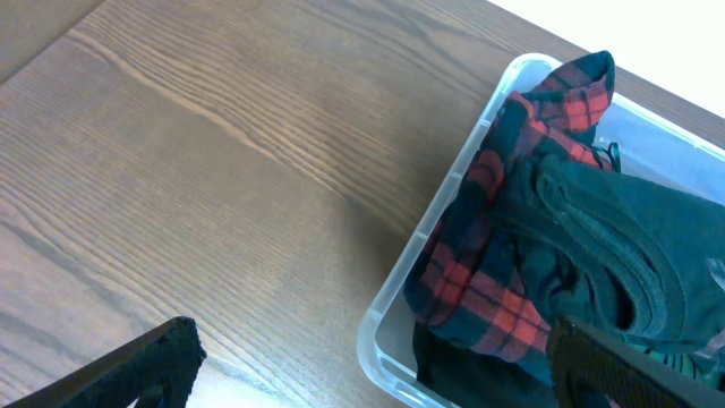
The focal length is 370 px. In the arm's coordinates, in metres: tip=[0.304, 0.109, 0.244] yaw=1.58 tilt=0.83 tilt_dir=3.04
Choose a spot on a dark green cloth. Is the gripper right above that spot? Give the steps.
Dark green cloth: at (620, 237)
Going straight down, the gripper lands at: (331, 343)
Error right in the image ≈ 0.160 m
Error up in the image ≈ 0.057 m
Image right, in the arm's axes = (cos(yaw), sin(yaw)) = (cos(1.58), sin(1.58)) = (-0.009, 1.000)
Image up, in the arm's axes = (-sin(yaw), cos(yaw)) = (-1.000, -0.009)
Move = error right × image right + error up × image up = 0.160 × (-0.009, 1.000) + 0.057 × (-1.000, -0.009) = (-0.058, 0.159) m
New position = tip + move = (0.304, 0.109) + (-0.058, 0.159) = (0.246, 0.268) m
Distance to move = √((-0.058)² + 0.159²) = 0.169 m
Lined up (within 0.02 m)? 0.169 ≥ 0.02, so no
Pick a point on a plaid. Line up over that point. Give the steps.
Plaid: at (465, 290)
Going straight down, the gripper lands at: (331, 343)
Error right in the image ≈ 0.082 m
Error up in the image ≈ 0.031 m
Image right, in the arm's axes = (cos(yaw), sin(yaw)) = (cos(1.58), sin(1.58)) = (-0.009, 1.000)
Image up, in the arm's axes = (-sin(yaw), cos(yaw)) = (-1.000, -0.009)
Move = error right × image right + error up × image up = 0.082 × (-0.009, 1.000) + 0.031 × (-1.000, -0.009) = (-0.032, 0.082) m
New position = tip + move = (0.304, 0.109) + (-0.032, 0.082) = (0.272, 0.191) m
Distance to move = √((-0.032)² + 0.082²) = 0.088 m
Already lined up (within 0.02 m)? 0.088 ≥ 0.02, so no
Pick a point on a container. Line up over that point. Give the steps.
Container: at (668, 156)
Going straight down, the gripper lands at: (331, 343)
Error right in the image ≈ 0.264 m
Error up in the image ≈ 0.141 m
Image right, in the arm's axes = (cos(yaw), sin(yaw)) = (cos(1.58), sin(1.58)) = (-0.009, 1.000)
Image up, in the arm's axes = (-sin(yaw), cos(yaw)) = (-1.000, -0.009)
Move = error right × image right + error up × image up = 0.264 × (-0.009, 1.000) + 0.141 × (-1.000, -0.009) = (-0.143, 0.263) m
New position = tip + move = (0.304, 0.109) + (-0.143, 0.263) = (0.161, 0.372) m
Distance to move = √((-0.143)² + 0.263²) = 0.299 m
Already lined up (within 0.02 m)? 0.299 ≥ 0.02, so no
